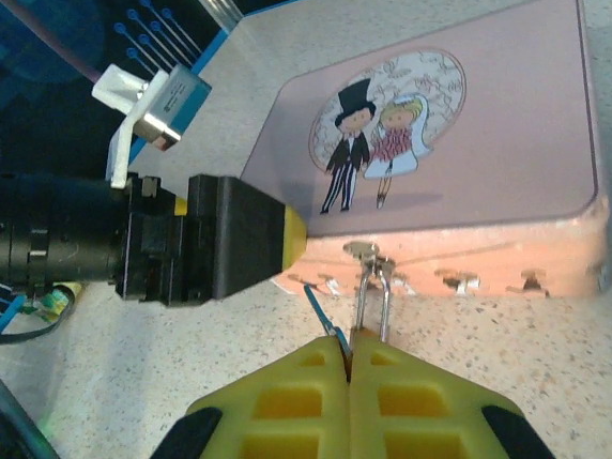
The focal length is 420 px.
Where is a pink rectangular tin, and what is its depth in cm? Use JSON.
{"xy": [443, 148], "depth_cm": 23.9}
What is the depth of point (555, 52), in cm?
23.5
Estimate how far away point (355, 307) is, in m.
0.31
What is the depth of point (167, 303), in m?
0.19
